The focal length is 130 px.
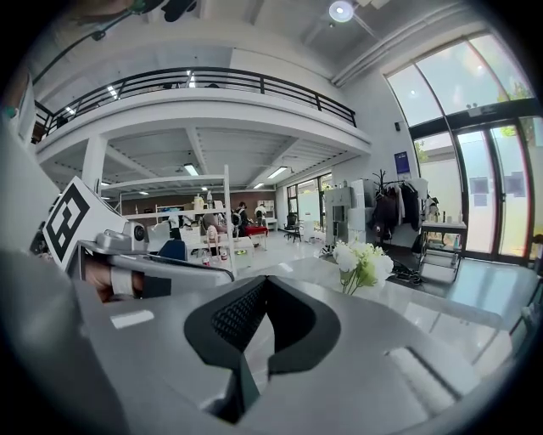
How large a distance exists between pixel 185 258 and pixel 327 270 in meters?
1.315

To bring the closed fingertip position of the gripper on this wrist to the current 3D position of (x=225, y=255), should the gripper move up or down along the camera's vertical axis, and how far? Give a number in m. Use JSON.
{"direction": "down", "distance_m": 0.539}

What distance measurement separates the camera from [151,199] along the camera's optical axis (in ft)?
13.769

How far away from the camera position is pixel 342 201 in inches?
123.22

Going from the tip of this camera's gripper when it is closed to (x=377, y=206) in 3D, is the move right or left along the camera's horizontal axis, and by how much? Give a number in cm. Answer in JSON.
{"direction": "right", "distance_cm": 203.4}

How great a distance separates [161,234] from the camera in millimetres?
1558

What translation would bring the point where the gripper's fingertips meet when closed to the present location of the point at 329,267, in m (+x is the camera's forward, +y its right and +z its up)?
(0.614, 0.381, -0.279)

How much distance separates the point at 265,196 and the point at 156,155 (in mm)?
3884

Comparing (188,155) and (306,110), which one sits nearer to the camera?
(306,110)

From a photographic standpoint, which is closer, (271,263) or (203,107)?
(203,107)

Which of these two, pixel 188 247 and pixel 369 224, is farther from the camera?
pixel 369 224

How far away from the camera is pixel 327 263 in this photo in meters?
0.774

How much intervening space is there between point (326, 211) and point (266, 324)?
12.554 ft

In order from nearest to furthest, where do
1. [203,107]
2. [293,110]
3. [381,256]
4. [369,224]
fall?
[381,256]
[203,107]
[293,110]
[369,224]

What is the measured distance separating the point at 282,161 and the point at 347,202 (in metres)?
2.255

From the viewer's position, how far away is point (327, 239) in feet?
12.205

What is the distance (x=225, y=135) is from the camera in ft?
7.291

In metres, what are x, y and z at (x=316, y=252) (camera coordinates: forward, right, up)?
(3.456, 1.332, -1.114)

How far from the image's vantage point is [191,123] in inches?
52.98

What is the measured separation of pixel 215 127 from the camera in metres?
1.950

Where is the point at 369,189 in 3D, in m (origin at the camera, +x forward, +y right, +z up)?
(2.558, 2.360, 0.558)

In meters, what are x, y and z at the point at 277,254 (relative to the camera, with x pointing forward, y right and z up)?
(3.647, 0.227, -1.191)

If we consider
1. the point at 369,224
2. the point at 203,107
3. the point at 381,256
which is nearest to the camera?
the point at 381,256

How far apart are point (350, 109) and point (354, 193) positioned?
239.7cm

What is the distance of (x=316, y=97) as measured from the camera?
2191 millimetres

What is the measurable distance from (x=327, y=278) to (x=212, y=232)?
1343mm

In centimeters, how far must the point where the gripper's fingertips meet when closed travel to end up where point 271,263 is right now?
313.1
